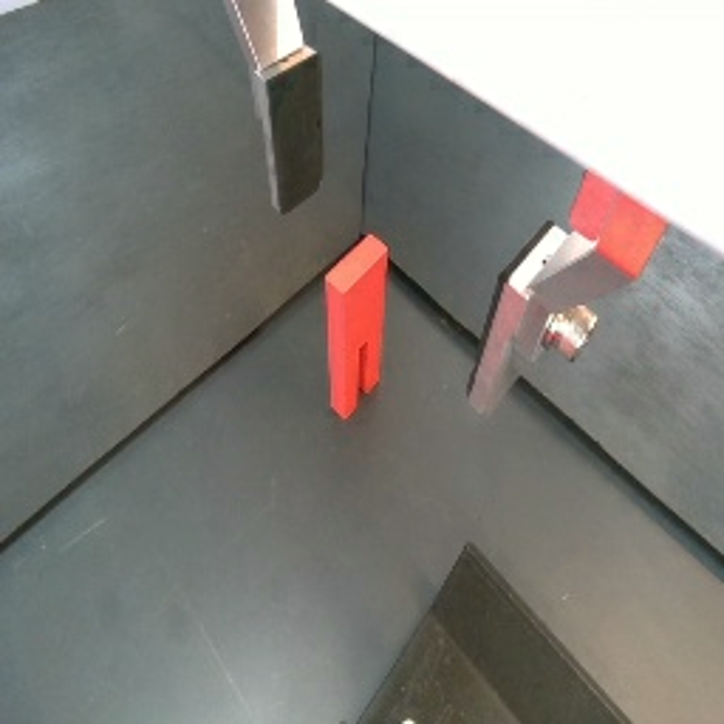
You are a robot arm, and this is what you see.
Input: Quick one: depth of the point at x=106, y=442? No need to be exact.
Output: Approximately 305 mm
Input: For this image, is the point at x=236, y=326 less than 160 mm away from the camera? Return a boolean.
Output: False
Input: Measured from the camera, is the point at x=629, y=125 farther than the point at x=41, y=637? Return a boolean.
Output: False
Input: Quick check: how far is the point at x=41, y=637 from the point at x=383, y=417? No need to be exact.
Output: Approximately 237 mm
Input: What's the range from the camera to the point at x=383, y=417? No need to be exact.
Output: Approximately 331 mm
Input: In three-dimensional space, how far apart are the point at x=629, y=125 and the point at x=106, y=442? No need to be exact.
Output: Approximately 327 mm
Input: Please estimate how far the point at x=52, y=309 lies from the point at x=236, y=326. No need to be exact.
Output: Approximately 122 mm
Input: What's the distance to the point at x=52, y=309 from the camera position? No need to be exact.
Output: Approximately 286 mm
